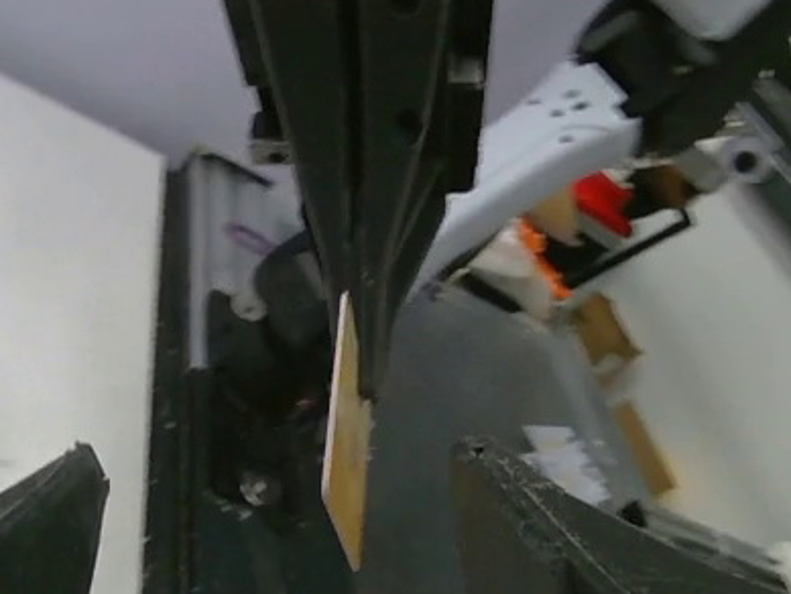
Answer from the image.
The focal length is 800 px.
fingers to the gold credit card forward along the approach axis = 5.6 cm.
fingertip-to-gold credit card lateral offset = 1.8 cm right.
